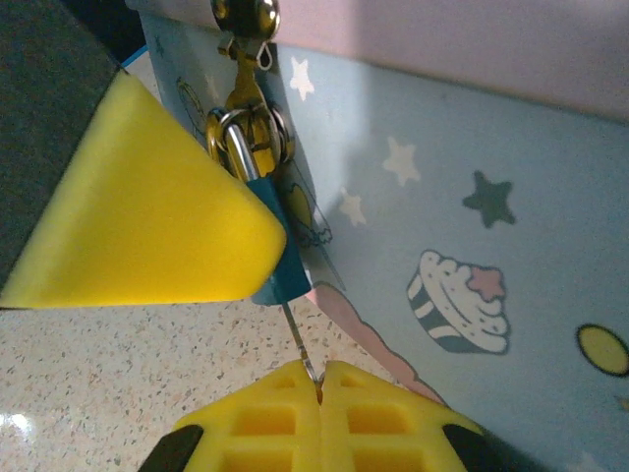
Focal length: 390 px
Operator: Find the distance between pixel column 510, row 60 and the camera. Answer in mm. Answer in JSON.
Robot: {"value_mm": 37}
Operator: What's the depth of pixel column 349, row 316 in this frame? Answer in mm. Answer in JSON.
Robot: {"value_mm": 86}
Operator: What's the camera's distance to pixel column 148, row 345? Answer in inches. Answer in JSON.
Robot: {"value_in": 7.9}
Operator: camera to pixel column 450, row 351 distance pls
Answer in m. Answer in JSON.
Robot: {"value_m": 0.062}
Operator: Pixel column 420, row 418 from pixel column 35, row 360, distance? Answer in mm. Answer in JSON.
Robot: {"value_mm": 261}
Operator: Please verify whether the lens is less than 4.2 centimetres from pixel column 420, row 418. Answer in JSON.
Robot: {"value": false}
